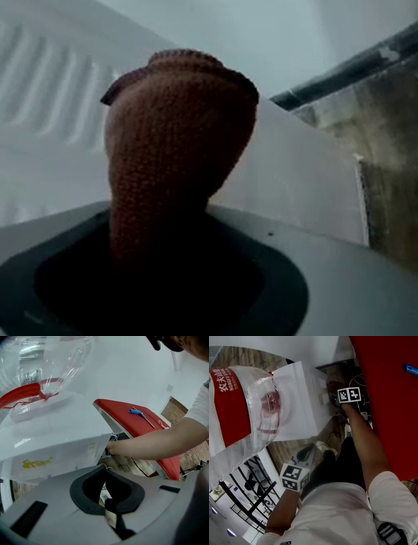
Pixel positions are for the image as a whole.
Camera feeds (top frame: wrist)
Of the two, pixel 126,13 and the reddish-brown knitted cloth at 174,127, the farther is pixel 126,13.
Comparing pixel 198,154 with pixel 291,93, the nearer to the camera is pixel 198,154.
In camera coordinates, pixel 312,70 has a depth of 19.2 in.
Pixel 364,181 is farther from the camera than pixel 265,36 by 5.0 in.
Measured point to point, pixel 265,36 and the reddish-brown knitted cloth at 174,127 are 15.3 in apart.
